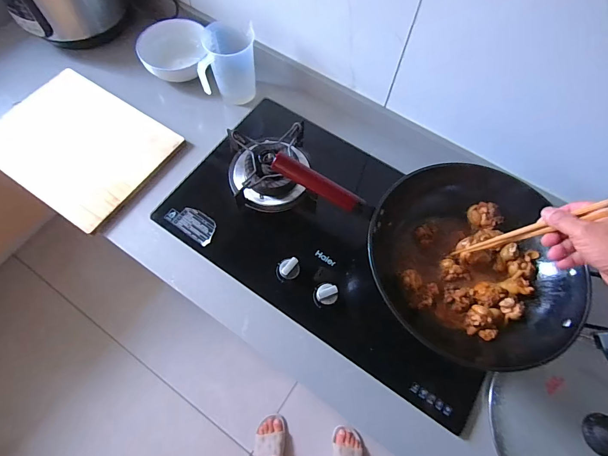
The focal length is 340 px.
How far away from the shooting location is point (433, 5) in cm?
59.1

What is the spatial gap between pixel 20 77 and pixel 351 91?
899mm

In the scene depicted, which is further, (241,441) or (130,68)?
(241,441)

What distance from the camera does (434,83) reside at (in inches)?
28.38

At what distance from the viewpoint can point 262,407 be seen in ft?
4.129

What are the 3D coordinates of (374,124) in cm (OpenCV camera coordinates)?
(17.5, -25.5, 84.2)

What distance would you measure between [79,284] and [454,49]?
1.491 m

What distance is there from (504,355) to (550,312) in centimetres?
10.3

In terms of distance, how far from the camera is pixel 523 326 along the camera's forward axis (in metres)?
0.566

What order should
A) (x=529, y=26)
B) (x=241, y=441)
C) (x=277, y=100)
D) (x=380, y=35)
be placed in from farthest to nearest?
1. (x=241, y=441)
2. (x=277, y=100)
3. (x=380, y=35)
4. (x=529, y=26)

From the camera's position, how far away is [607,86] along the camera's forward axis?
54.4 cm

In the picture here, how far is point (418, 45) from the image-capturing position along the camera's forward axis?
66.5 cm

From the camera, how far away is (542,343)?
0.549m

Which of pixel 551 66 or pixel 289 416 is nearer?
pixel 551 66

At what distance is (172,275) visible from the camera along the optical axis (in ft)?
2.304

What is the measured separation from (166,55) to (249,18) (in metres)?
0.225

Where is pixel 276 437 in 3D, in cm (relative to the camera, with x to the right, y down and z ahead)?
(-9.8, 75.3, 122.4)

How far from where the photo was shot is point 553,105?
62.6 centimetres

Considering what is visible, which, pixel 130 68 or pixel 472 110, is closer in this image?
pixel 472 110

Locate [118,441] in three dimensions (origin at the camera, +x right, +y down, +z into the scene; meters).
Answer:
(-0.675, 0.777, 1.243)

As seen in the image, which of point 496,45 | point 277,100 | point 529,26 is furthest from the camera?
point 277,100

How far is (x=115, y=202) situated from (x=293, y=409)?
0.978 metres

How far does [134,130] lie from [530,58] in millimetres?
806
